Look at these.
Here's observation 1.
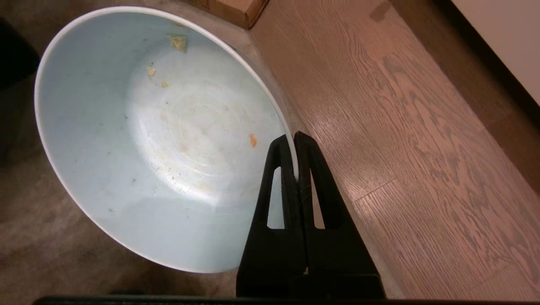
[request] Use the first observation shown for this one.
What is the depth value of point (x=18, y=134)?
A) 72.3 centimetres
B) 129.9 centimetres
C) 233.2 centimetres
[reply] A
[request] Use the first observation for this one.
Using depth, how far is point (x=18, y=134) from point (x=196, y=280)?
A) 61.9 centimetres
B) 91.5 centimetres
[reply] A
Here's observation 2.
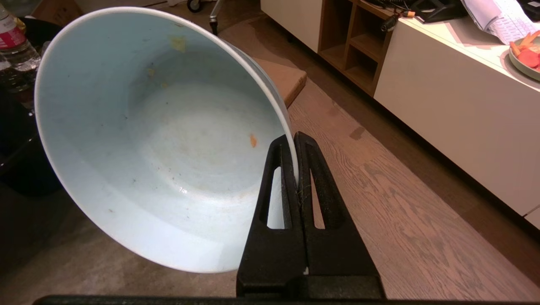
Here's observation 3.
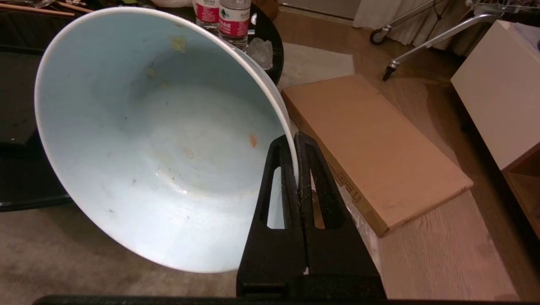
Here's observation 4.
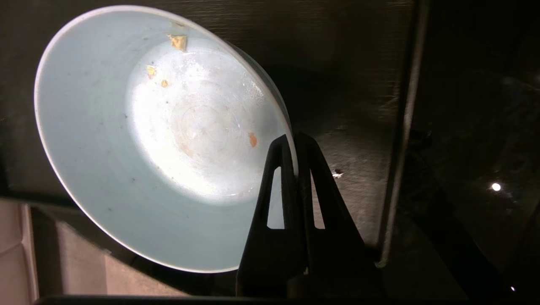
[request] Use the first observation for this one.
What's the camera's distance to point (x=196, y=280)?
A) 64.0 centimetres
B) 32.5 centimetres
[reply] A
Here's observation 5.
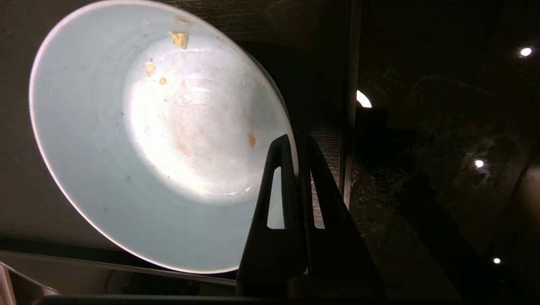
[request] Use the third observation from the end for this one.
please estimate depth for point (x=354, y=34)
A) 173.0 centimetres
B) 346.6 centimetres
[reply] A
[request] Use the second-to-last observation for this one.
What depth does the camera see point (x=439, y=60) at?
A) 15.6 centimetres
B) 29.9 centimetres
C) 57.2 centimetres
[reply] A
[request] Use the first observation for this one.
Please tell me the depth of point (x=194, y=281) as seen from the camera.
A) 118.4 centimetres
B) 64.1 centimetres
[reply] B
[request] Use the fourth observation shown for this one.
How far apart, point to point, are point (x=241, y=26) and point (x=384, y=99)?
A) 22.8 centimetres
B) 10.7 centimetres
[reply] B
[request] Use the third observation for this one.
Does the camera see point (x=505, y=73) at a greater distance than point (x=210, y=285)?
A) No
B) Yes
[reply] B
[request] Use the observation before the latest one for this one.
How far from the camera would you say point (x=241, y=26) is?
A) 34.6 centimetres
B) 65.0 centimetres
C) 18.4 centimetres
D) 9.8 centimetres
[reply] C
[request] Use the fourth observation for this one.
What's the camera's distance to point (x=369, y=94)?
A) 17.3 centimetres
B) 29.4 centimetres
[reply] A
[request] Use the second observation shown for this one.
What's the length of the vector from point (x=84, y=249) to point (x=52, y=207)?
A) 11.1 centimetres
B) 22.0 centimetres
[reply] B
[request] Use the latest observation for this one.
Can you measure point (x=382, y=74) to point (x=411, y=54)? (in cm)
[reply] 1.6 centimetres
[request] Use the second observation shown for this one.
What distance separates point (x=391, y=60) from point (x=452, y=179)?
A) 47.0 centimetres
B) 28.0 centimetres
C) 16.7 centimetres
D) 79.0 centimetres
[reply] A
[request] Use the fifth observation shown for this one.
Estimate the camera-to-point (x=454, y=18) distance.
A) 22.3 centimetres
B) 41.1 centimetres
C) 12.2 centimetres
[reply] C
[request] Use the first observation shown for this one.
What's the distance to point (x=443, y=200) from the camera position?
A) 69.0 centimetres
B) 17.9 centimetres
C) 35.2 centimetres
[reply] A
